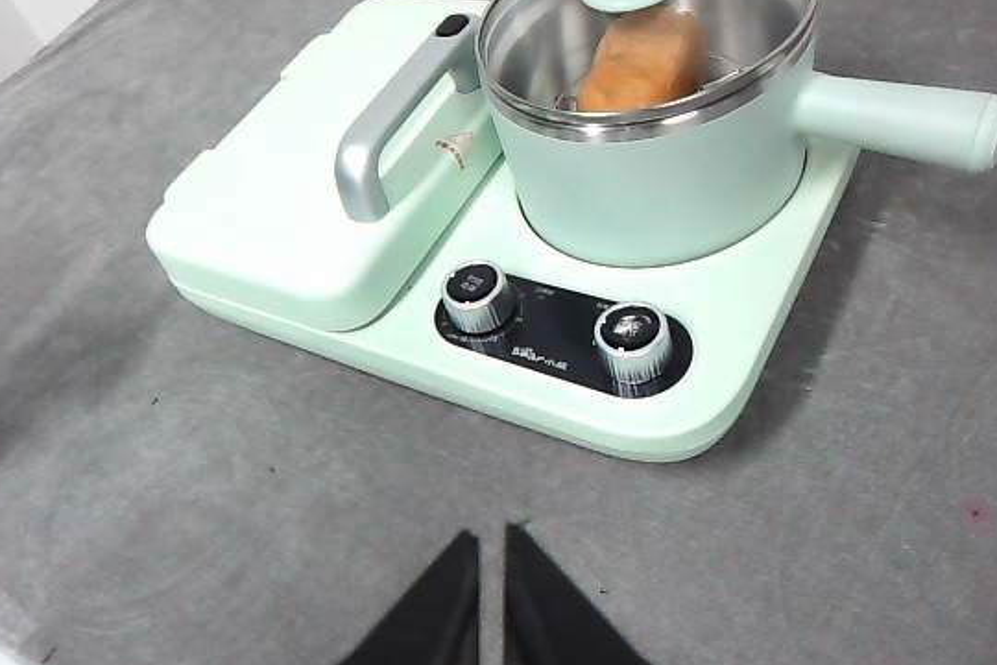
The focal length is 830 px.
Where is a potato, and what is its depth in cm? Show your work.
Pixel: (639, 67)
Opposite edges: (591, 63), (704, 51)
Size in the image = sqrt((704 - 591)**2 + (63 - 51)**2) = 114 px
True size ~ 5.3 cm
Distance from the camera = focal length * true size / size in the image = 830 * 5.3 / 114 = 38.6 cm
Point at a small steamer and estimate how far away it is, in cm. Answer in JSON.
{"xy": [648, 176], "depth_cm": 36.5}
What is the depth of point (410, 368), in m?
0.420
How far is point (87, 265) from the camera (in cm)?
62.5
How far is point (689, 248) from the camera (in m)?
0.400
